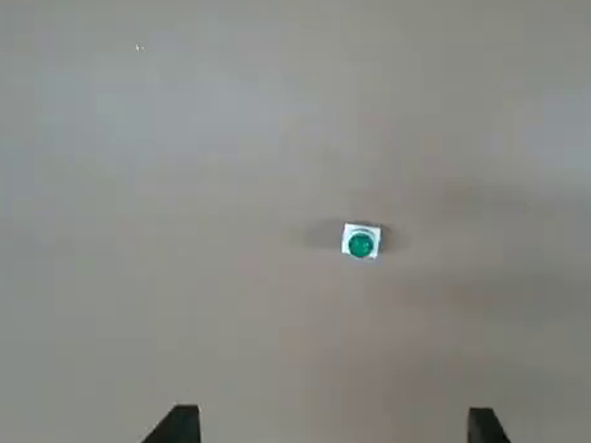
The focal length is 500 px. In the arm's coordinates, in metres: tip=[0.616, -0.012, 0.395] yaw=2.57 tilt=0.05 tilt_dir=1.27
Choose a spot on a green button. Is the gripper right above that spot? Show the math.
Green button: pixel (362, 243)
Where the gripper would land: (355, 249)
Gap right in the picture ≈ 0.008 m
Gap up in the picture ≈ 0.005 m
Picture right, in the arm's axes = (cos(yaw), sin(yaw)) = (cos(2.57), sin(2.57)) = (-0.841, 0.541)
Picture up, in the arm's axes = (-sin(yaw), cos(yaw)) = (-0.541, -0.841)
Move = gap right * picture right + gap up * picture up = 0.008 * (-0.841, 0.541) + 0.005 * (-0.541, -0.841) = (-0.009, 0.000) m
Goal = tip + move = (0.616, -0.012) + (-0.009, 0.000) = (0.607, -0.012) m
Length of the move = sqrt((-0.009)^2 + 0.000^2) = 0.009 m
Lined up (within 0.02 m)? 0.009 < 0.02, so yes
